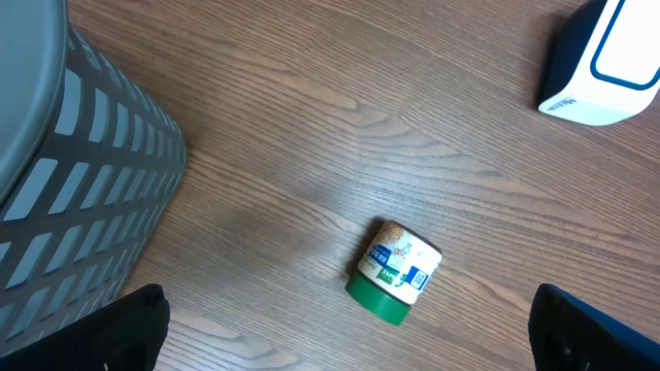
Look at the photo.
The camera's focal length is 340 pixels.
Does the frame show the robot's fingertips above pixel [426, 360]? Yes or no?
Yes.

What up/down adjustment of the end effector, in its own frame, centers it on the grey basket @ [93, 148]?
It's 0.8 inches up.

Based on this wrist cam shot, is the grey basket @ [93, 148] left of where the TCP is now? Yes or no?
yes

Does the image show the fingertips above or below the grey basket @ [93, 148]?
The fingertips appear below the grey basket @ [93, 148] in the image.

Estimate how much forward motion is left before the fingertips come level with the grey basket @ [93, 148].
Looks like 2.9 inches.

